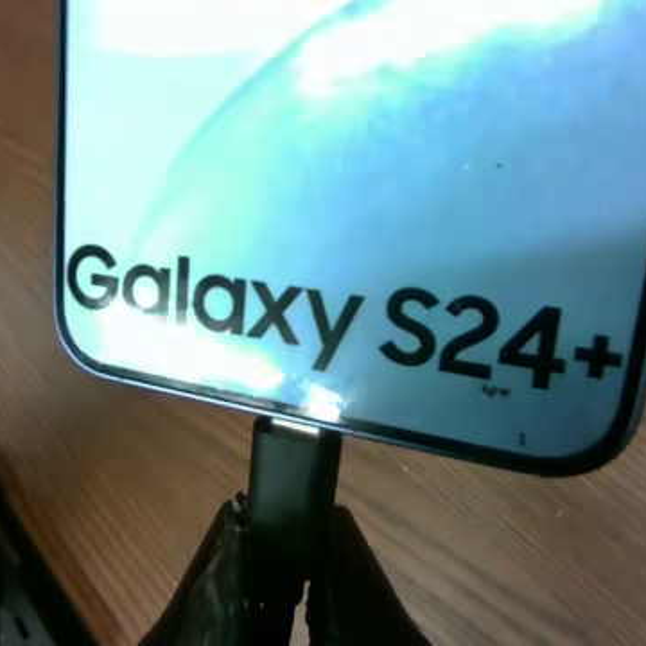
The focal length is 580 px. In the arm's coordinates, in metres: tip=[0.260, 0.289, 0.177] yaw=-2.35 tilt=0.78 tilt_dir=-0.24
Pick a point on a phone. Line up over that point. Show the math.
Phone: at (372, 182)
Going straight down, the gripper lands at: (304, 533)
Gap right in the picture ≈ 0.026 m
Gap up in the picture ≈ 0.042 m
Picture right, in the arm's axes = (cos(yaw), sin(yaw)) = (cos(-2.35), sin(-2.35)) = (-0.703, -0.711)
Picture up, in the arm's axes = (-sin(yaw), cos(yaw)) = (0.711, -0.703)
Move = gap right · picture right + gap up · picture up = 0.026 · (-0.703, -0.711) + 0.042 · (0.711, -0.703) = (0.012, -0.048) m
Goal = tip + move = (0.260, 0.289) + (0.012, -0.048) = (0.272, 0.241) m
Distance to move = √(0.012² + (-0.048)²) = 0.049 m
Already lined up (within 0.02 m)? 0.049 ≥ 0.02, so no
